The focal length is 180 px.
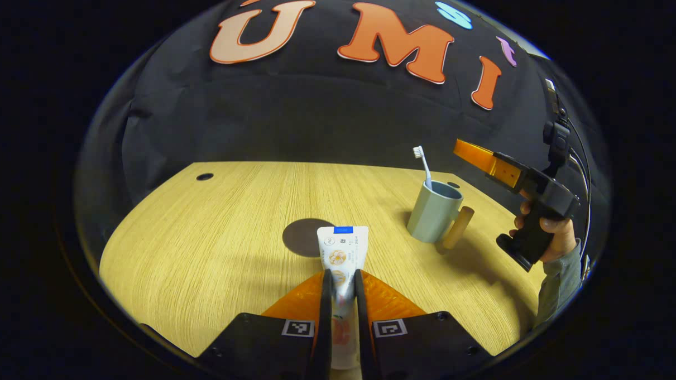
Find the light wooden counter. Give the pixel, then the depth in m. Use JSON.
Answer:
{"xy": [207, 259], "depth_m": 0.198}

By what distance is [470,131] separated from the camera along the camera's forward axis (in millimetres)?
599

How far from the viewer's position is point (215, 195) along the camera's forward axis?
35.2 cm

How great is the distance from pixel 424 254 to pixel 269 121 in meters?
0.605

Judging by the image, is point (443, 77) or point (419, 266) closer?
point (419, 266)

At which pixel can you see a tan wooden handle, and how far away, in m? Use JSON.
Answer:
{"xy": [459, 229], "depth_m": 0.250}

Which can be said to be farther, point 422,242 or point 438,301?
point 422,242

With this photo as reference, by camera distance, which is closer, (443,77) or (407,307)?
(407,307)

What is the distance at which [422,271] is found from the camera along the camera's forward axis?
0.232 metres

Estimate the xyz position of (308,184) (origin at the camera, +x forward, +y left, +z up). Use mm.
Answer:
(455, 76, 15)

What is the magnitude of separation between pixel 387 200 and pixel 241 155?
54.3 cm

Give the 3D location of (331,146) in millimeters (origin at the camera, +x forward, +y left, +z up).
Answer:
(621, 23, 177)

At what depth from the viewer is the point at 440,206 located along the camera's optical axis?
10.53 inches

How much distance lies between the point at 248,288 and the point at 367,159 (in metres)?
0.610

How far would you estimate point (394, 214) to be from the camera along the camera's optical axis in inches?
14.96

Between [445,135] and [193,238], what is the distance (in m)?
0.860

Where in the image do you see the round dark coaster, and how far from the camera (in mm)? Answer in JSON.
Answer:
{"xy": [303, 236], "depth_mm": 283}

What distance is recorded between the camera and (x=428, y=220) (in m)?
0.287

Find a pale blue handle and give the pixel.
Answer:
(423, 167)

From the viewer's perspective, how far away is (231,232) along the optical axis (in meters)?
0.261

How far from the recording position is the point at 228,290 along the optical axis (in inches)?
6.37
